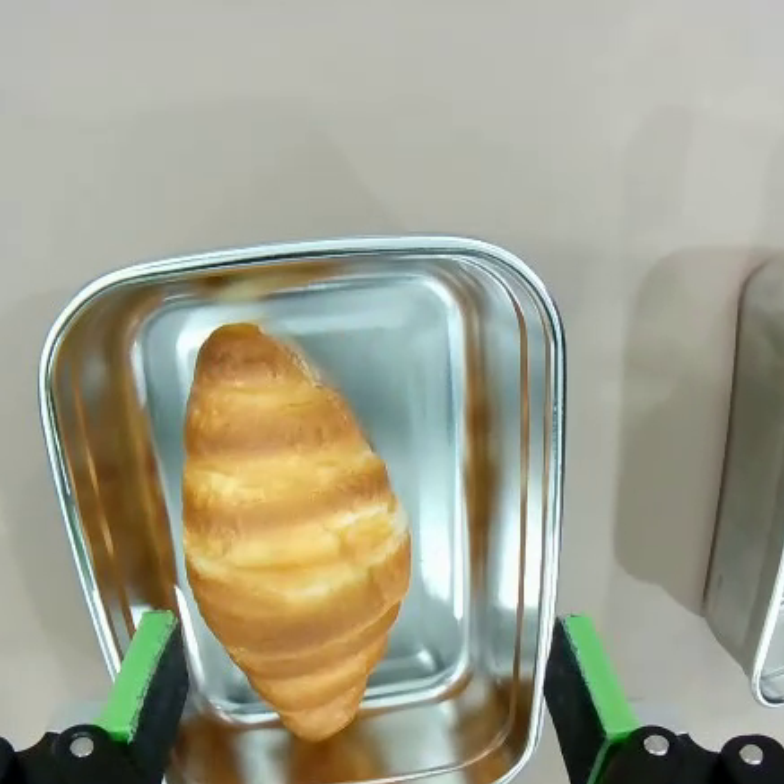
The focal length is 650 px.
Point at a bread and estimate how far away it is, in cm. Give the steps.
Pixel: (295, 530)
Opposite edges: (183, 532), (408, 532)
Apparent size = 408 - 183 = 225 px
True size: about 6.6 cm
Depth = focal length * true size / apparent size = 650 * 6.6 / 225 = 19.1 cm
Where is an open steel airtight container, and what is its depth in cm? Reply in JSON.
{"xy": [546, 449], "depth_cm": 16.6}
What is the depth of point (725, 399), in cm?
23.0
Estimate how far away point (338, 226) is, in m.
0.192
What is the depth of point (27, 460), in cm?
20.0
